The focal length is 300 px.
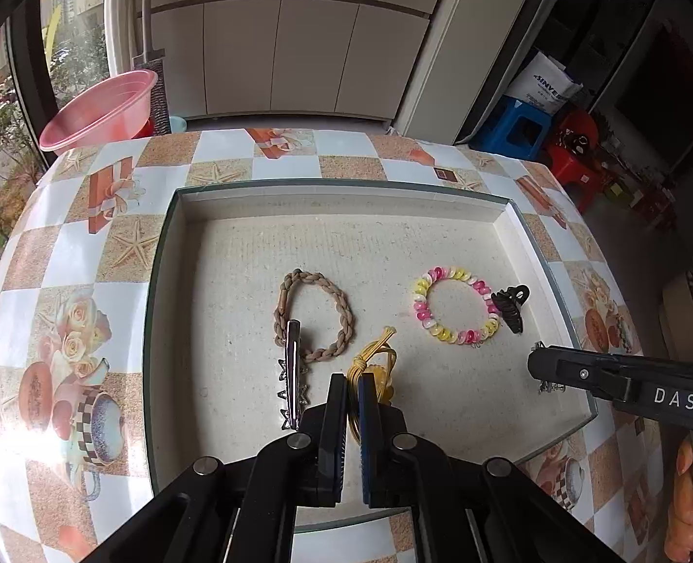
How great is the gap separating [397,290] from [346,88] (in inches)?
48.83

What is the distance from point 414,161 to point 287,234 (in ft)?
0.570

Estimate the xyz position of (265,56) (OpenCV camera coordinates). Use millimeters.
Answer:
(-322, -900, 918)

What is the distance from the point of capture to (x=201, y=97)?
100.9cm

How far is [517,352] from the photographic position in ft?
0.661

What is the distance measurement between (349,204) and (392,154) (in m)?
0.116

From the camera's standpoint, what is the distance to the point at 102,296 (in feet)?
0.532

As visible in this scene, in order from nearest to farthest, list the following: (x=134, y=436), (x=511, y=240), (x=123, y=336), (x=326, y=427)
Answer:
(x=326, y=427)
(x=134, y=436)
(x=123, y=336)
(x=511, y=240)

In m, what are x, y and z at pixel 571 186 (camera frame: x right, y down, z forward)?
(1.398, -0.631, 1.426)

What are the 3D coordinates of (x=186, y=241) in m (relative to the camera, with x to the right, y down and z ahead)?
(-0.118, -0.031, 0.198)

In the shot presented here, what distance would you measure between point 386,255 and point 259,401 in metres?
0.136

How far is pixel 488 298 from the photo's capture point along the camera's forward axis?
0.215m

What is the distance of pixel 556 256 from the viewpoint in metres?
0.275

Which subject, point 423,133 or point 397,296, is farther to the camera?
point 423,133

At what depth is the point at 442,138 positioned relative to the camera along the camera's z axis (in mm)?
1252

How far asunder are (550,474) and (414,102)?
1.318 m

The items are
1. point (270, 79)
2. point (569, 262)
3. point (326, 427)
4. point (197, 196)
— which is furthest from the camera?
point (270, 79)

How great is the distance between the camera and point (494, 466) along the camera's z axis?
0.057 m

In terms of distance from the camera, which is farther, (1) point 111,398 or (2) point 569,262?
(2) point 569,262

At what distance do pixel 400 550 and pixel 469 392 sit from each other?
11.3 cm

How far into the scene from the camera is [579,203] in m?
1.409

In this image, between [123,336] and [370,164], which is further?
[370,164]

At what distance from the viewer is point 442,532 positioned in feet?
0.131
